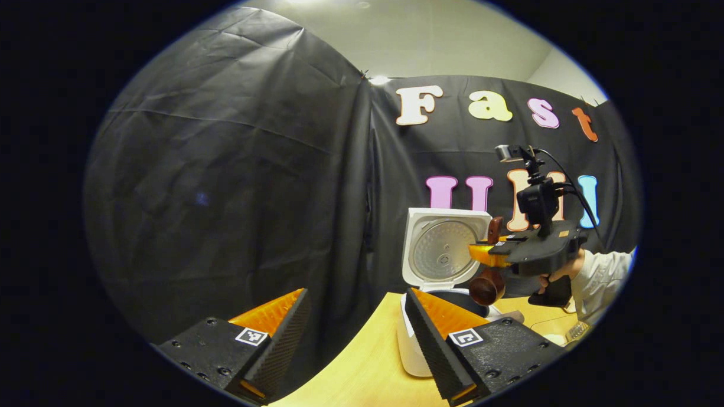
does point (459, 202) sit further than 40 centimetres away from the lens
Yep
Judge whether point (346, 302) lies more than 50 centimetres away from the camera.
Yep
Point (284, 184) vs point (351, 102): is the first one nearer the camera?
Yep
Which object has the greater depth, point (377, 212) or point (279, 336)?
Point (377, 212)
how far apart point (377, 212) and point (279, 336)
Approx. 83.8 centimetres
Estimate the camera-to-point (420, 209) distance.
Approx. 43.6 centimetres
